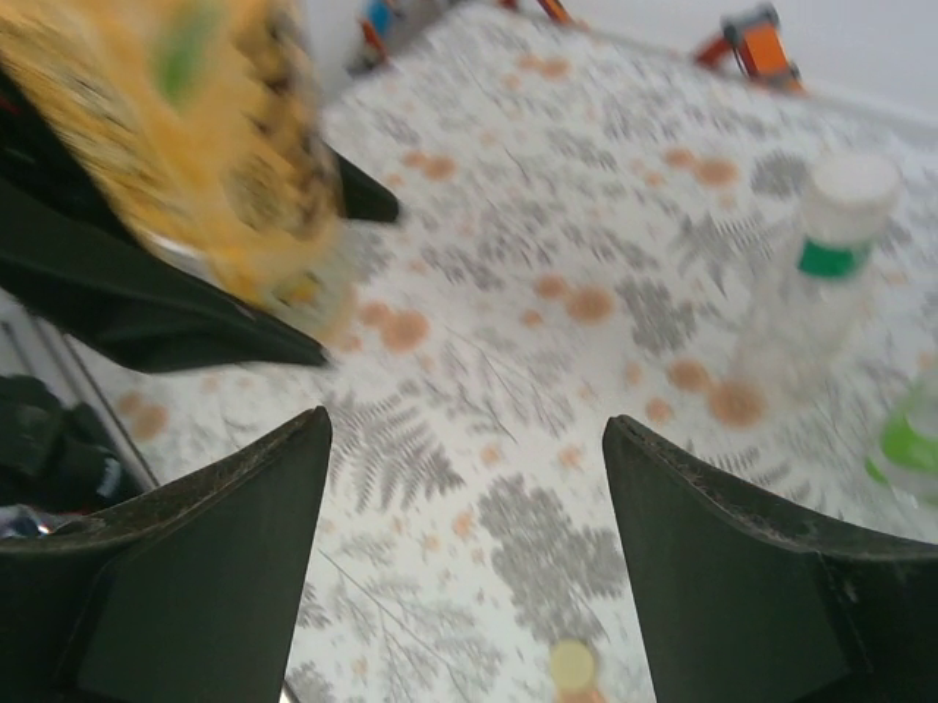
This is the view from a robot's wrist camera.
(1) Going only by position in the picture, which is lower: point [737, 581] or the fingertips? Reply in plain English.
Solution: In the picture, point [737, 581] appears lower than the fingertips.
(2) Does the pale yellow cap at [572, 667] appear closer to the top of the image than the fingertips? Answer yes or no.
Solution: No.
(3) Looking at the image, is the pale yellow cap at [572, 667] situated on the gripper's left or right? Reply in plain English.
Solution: Compared with the jaws, the pale yellow cap at [572, 667] is off to the right.
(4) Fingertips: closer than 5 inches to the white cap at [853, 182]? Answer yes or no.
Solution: No.
